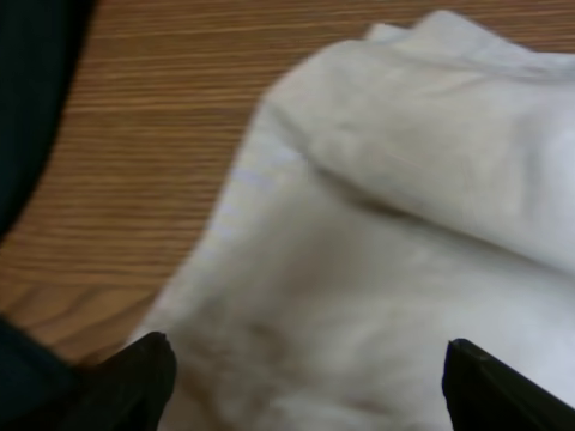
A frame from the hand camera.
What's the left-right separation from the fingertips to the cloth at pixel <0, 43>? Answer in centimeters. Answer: left 16.0
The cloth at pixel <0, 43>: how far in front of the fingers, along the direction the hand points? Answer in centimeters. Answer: 14.7
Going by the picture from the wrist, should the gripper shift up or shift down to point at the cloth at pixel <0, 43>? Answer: up
